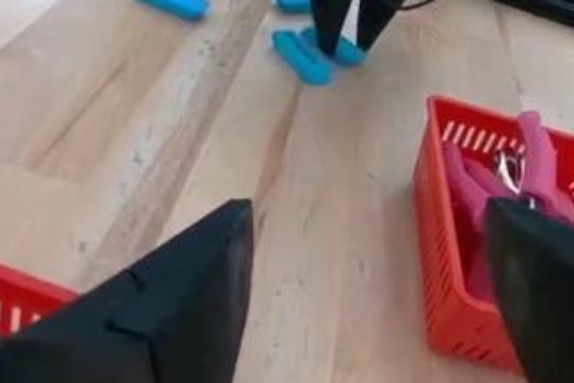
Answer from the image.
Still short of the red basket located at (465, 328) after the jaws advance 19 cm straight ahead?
No

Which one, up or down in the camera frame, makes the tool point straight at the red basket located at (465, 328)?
Down

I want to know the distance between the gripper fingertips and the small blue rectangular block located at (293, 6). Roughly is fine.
41 cm

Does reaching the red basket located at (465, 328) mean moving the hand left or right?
Right

